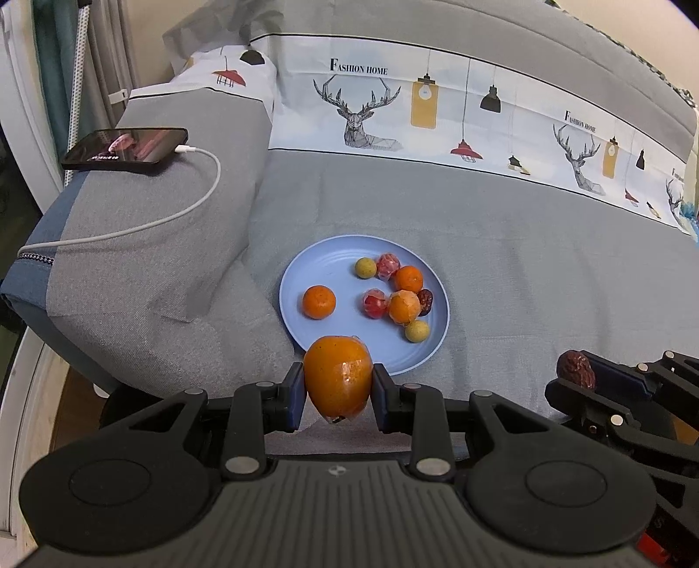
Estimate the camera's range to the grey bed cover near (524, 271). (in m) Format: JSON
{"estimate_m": 0.450}
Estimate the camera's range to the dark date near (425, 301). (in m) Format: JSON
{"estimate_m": 0.379}
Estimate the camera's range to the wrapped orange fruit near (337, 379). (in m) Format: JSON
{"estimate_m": 0.131}
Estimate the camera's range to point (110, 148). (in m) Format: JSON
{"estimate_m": 0.271}
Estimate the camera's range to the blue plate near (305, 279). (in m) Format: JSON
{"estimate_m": 0.391}
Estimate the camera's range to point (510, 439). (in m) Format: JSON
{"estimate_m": 0.065}
